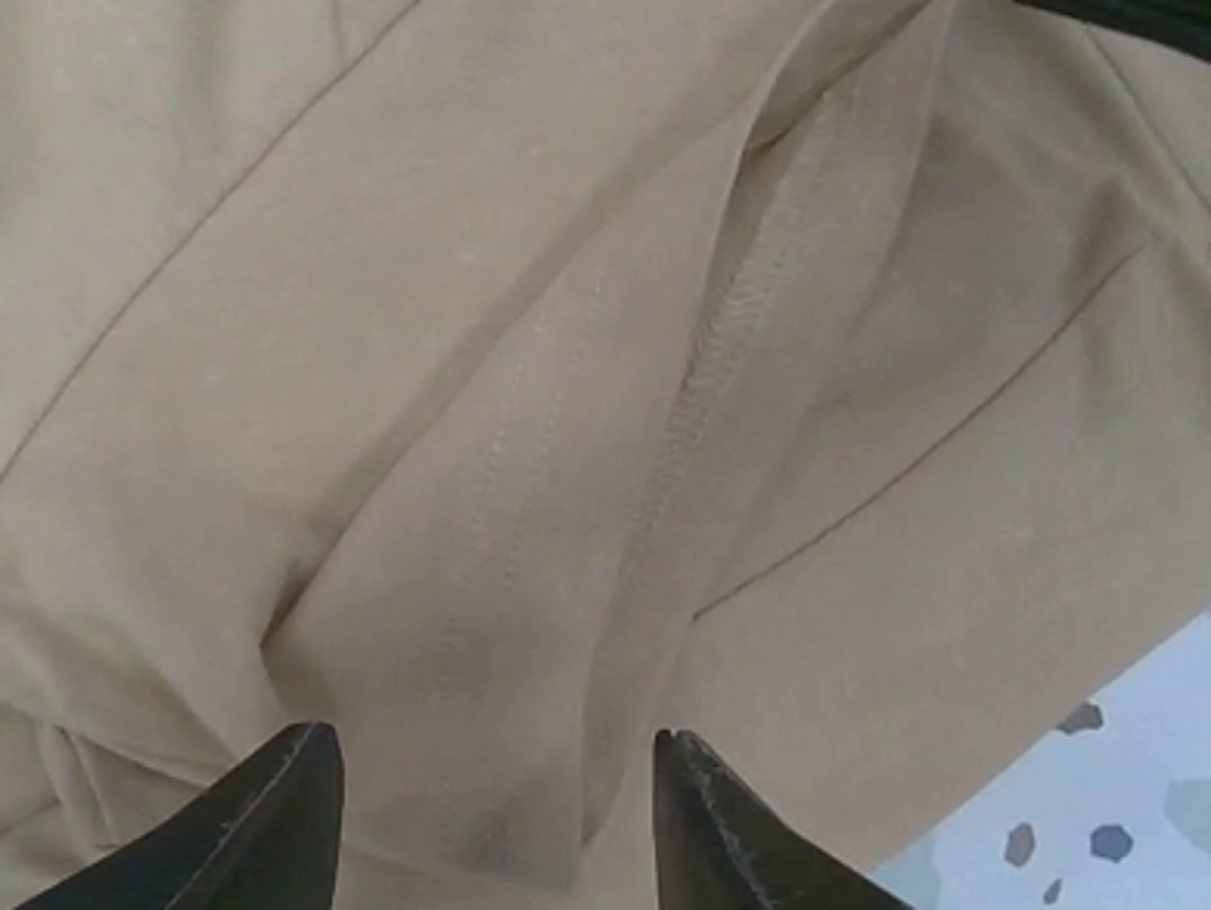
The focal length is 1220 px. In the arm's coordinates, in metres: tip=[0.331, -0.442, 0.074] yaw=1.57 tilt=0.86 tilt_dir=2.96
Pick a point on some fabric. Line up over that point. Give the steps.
Fabric: pixel (510, 287)
Going straight down, the gripper lands at: (449, 711)
Gap right in the picture ≈ 0.010 m
Gap up in the picture ≈ 0.069 m
Picture right, in the arm's axes = (cos(yaw), sin(yaw)) = (cos(1.57), sin(1.57)) = (0.001, 1.000)
Picture up, in the arm's axes = (-sin(yaw), cos(yaw)) = (-1.000, 0.001)
Move = gap right · picture right + gap up · picture up = 0.010 · (0.001, 1.000) + 0.069 · (-1.000, 0.001) = (-0.069, 0.010) m
Target = tip + move = (0.331, -0.442) + (-0.069, 0.010) = (0.262, -0.432) m
Length of the move = √((-0.069)² + 0.010²) = 0.070 m
Lined up already (within 0.02 m)? 0.070 ≥ 0.02, so no
